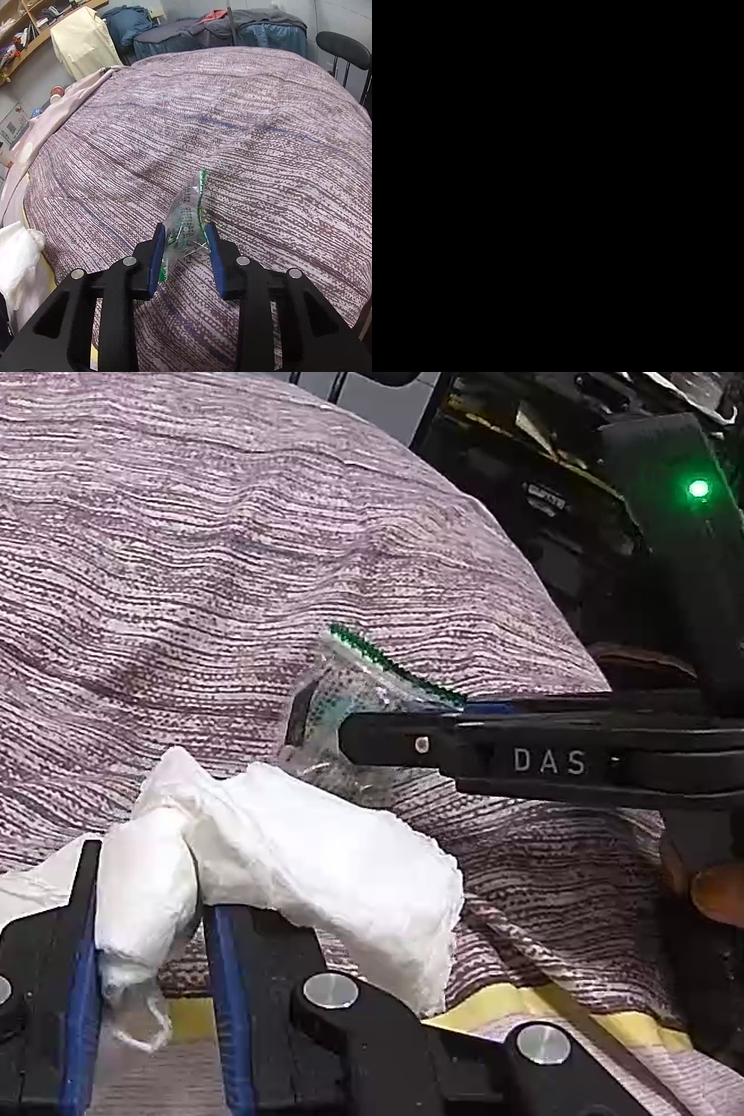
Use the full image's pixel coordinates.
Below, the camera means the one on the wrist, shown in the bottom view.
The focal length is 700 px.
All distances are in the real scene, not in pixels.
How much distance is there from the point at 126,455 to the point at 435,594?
16.7 cm

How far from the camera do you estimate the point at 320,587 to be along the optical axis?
12.33 inches

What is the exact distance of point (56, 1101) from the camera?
61 millimetres

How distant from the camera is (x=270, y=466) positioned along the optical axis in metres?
0.341

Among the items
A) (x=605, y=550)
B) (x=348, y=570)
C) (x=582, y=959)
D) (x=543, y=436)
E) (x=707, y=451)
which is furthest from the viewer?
(x=605, y=550)

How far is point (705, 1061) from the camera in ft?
0.579

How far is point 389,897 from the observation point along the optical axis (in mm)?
109

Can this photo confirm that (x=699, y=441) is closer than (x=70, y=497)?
Yes

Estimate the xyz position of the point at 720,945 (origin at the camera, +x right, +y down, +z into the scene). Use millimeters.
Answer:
(112, 62, 190)

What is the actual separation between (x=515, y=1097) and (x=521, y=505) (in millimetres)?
816

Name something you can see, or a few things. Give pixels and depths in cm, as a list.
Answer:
- white tissue wad (273, 866): 10.1 cm

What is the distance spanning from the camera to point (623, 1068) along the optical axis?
174 millimetres

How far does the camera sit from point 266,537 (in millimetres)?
316

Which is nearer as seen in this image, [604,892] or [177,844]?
[177,844]

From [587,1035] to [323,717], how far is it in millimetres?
149

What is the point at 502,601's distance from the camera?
0.334 meters

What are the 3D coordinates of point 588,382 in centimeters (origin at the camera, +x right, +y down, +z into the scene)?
(26.9, -38.3, 68.1)

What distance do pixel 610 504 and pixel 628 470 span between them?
69.0 cm
